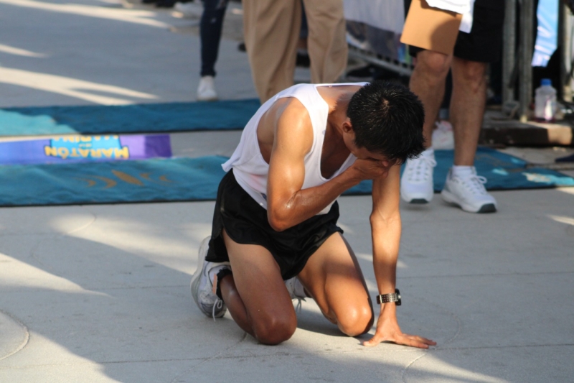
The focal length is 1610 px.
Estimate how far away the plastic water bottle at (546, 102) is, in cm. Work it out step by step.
Edges: (548, 78), (545, 120)
Physical size ≈ 26.8 cm
Size in the image = √((548 - 545)² + (120 - 78)²) = 42 px
Distance from the camera = focal length · physical size / size in the image = 1610 · 26.8 / 42 = 1027.3 cm
